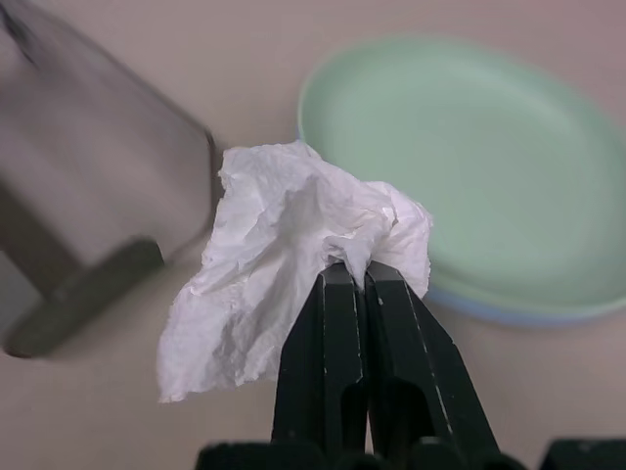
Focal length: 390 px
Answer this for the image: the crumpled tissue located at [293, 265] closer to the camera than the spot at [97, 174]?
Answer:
yep
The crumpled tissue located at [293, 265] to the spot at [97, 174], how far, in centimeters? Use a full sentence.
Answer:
The actual distance between the crumpled tissue located at [293, 265] and the spot at [97, 174] is close to 13.3 cm.
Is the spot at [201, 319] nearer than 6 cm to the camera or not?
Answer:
nope
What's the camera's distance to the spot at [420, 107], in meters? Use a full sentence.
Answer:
Relative to the camera, the spot at [420, 107] sits at a depth of 0.249 m.
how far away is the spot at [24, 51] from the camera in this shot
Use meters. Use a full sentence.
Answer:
The z-distance from the camera to the spot at [24, 51] is 0.225 m.
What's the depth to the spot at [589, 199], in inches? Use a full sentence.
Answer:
Along the camera's viewing axis, the spot at [589, 199] is 9.1 in out.
